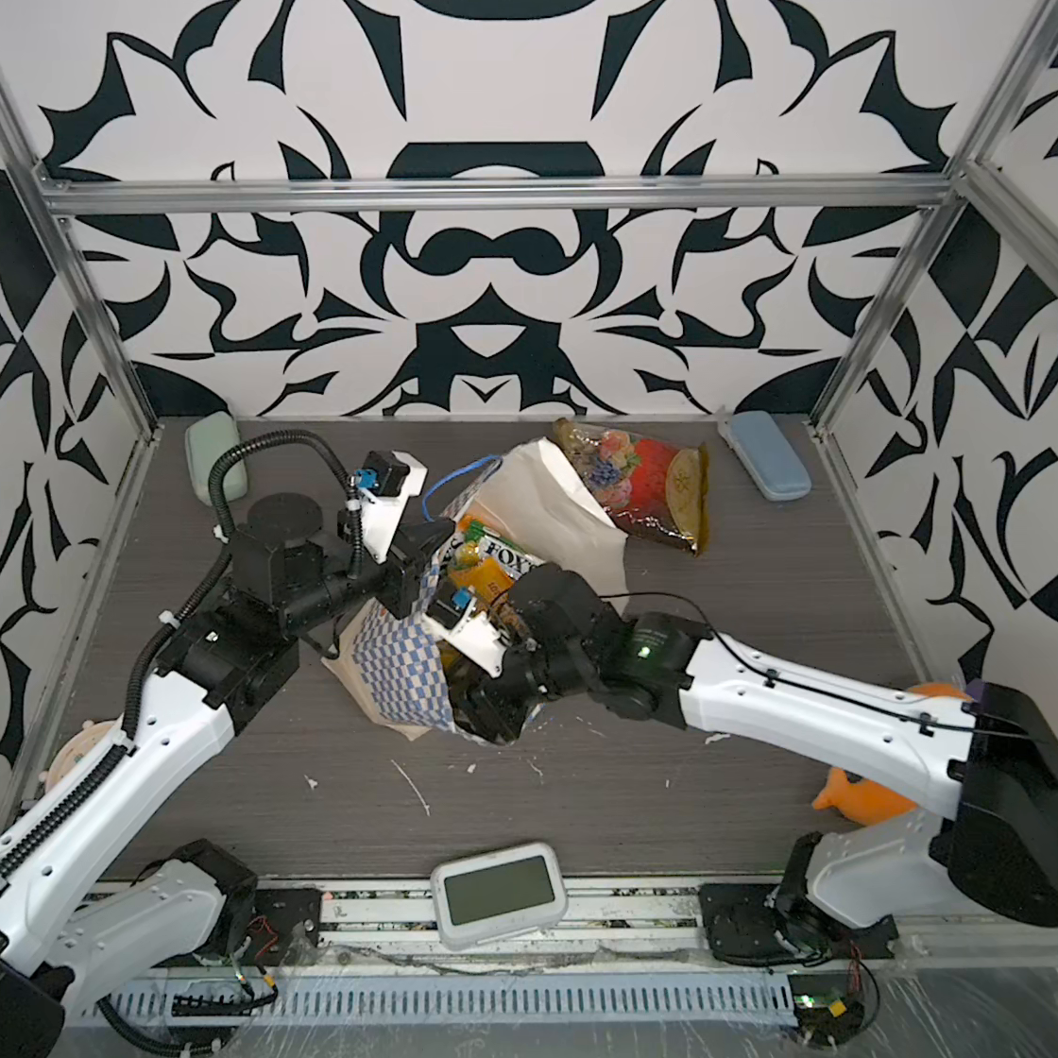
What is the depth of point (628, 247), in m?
1.043
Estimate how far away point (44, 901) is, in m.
0.409
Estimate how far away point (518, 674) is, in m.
0.653
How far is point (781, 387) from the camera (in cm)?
122.7
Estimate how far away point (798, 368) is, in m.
1.197
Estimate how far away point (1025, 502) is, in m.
0.854
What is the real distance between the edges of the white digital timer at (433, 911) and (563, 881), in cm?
13.6
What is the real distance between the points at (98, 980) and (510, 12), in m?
0.998
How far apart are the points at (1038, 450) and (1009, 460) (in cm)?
5.0
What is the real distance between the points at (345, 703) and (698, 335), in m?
0.796
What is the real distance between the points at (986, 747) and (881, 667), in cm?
54.3
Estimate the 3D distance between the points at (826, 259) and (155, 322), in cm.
102.4
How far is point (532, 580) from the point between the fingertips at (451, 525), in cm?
12.4
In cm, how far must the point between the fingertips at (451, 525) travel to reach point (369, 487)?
13.7
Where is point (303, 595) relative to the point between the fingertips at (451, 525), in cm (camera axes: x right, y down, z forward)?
-11.9, 5.1, -12.1
